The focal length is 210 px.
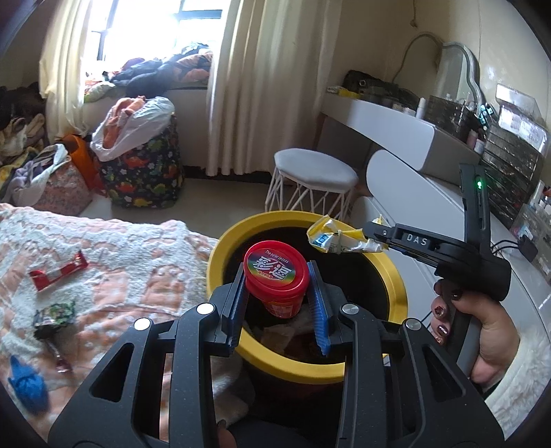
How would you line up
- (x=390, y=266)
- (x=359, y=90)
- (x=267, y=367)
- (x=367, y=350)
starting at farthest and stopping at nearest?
(x=359, y=90), (x=390, y=266), (x=267, y=367), (x=367, y=350)

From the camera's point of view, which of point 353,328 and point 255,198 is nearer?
point 353,328

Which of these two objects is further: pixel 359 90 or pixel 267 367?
pixel 359 90

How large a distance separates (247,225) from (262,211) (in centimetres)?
94.9

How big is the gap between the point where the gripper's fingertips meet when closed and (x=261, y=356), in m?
0.090

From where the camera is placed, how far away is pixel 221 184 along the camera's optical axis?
140.5 centimetres

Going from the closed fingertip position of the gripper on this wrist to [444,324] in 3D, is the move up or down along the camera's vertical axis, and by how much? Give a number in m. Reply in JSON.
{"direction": "down", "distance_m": 0.060}

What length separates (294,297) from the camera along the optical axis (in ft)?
0.309

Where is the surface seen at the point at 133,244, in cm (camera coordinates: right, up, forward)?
(-20.7, -3.6, 25.8)

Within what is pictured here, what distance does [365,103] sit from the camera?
2.384 feet

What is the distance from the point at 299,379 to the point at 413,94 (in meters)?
1.419

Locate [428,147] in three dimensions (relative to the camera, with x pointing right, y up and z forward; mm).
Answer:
(403, 189, 431)

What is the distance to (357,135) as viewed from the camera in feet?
4.258

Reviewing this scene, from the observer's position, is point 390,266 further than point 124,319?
Yes

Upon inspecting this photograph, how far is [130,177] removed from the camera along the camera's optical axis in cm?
89.5

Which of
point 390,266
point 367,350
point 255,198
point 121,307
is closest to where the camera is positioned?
point 367,350

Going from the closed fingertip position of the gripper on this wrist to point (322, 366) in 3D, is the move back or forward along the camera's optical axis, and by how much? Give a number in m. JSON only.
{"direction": "forward", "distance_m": 0.026}

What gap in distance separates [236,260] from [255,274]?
18.9 cm

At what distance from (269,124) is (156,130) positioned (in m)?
0.653

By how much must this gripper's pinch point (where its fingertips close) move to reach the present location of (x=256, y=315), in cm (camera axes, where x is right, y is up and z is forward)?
(-3.4, -13.4, 21.2)

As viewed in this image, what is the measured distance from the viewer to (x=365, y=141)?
4.338 feet

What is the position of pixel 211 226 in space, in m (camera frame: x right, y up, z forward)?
(-0.335, -0.037, 1.084)

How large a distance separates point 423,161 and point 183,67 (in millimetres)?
1370

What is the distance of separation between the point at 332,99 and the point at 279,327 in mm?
1157

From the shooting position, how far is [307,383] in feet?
0.485

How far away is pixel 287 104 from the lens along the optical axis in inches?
42.95

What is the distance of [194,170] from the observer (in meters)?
1.352
